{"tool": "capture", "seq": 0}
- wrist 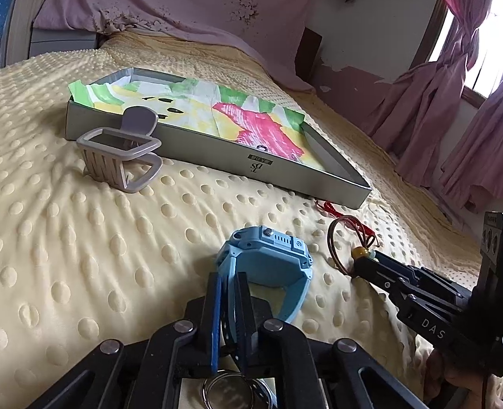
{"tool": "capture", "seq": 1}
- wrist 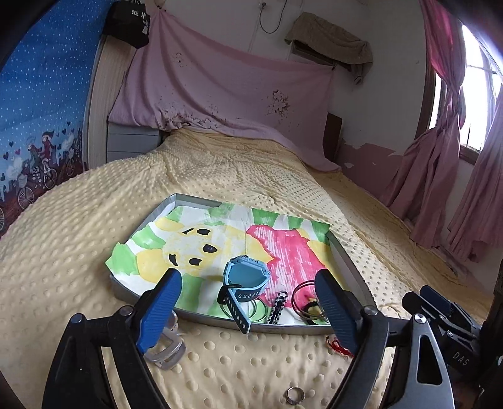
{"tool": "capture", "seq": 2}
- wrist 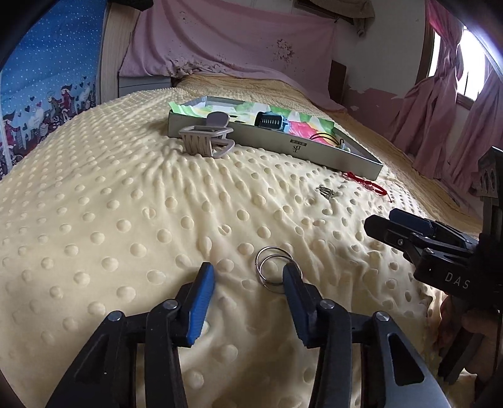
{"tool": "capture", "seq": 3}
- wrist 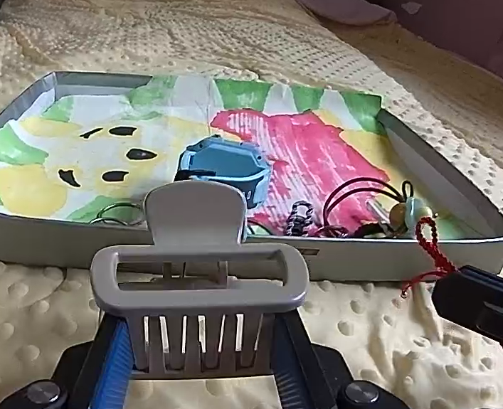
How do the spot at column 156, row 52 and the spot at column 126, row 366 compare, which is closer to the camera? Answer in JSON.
{"answer": "spot at column 126, row 366"}

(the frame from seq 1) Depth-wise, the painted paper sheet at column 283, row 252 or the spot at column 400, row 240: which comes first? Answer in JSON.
{"answer": "painted paper sheet at column 283, row 252"}

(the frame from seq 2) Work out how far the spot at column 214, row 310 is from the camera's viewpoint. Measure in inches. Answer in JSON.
{"answer_in": 4}

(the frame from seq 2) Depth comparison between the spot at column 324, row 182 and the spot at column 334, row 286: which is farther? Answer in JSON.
{"answer": "spot at column 324, row 182"}

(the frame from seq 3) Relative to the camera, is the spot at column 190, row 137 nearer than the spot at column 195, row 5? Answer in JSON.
{"answer": true}

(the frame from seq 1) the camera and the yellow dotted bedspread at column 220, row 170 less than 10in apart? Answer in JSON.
{"answer": false}

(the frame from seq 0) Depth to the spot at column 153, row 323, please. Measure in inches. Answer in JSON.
{"answer_in": 4}

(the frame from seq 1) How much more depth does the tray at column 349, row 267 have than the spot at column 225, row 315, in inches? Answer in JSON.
{"answer_in": 4}

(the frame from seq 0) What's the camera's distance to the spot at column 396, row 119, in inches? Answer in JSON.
{"answer_in": 37}

